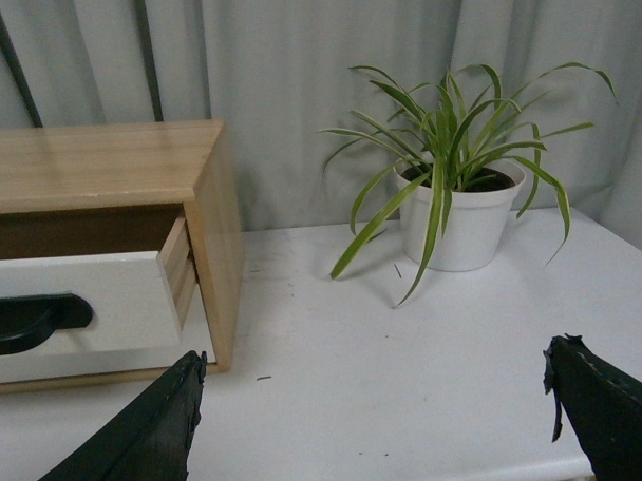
Do I correct left or right to get aligned with the drawer at 124,258? -> Left
Do I correct left or right to get aligned with the handle? -> Left
From where this photo was taken, how far away is the drawer at 124,258? -> 10.7 inches
